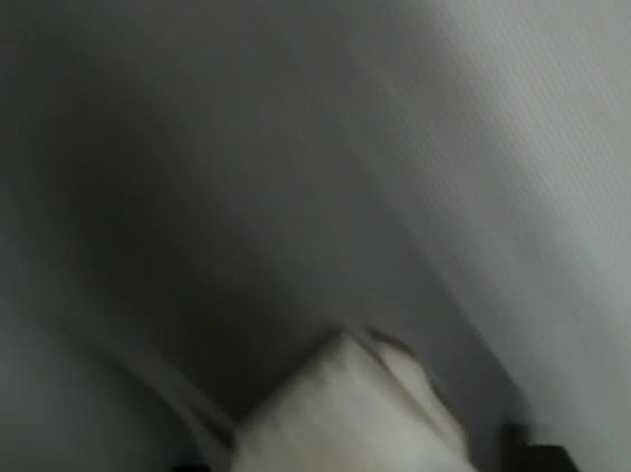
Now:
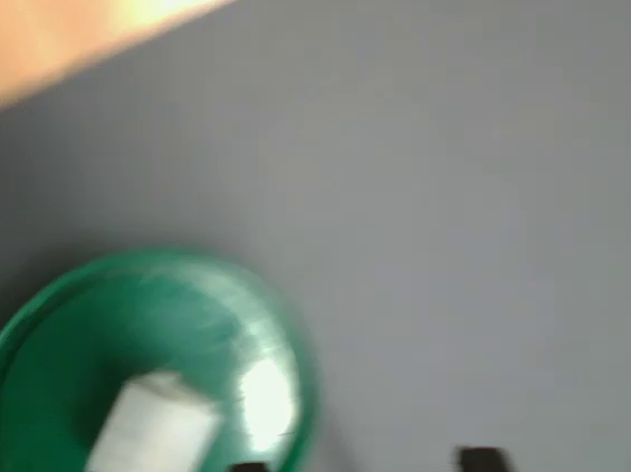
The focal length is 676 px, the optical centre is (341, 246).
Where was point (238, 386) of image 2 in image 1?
out of view
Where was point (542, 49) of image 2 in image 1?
out of view
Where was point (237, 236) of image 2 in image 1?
out of view
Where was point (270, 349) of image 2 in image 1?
out of view
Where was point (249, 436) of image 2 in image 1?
out of view
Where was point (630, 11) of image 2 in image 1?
out of view
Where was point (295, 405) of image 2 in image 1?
out of view
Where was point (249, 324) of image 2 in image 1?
out of view
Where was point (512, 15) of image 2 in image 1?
out of view
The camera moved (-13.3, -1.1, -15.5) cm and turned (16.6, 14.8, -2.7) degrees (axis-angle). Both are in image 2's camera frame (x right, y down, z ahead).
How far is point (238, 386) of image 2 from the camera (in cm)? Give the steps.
Match in image 1: out of view, so can't triangulate
Estimated depth ≈ 19.9 cm
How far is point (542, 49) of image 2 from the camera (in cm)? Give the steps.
Match in image 1: out of view, so can't triangulate
Estimated depth ≈ 21.6 cm
